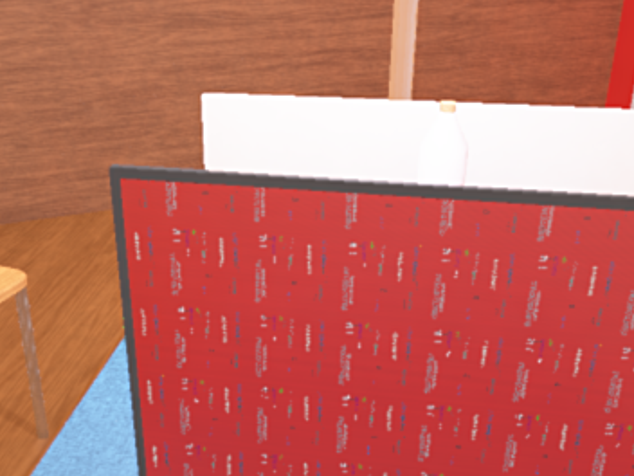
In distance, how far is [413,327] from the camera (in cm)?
62.4

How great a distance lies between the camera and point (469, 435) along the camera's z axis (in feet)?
2.150

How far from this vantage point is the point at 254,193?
599 mm

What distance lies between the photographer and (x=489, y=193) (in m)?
0.574

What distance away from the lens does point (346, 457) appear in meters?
0.682

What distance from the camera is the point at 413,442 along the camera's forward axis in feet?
2.186

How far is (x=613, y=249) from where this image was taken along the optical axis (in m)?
0.577
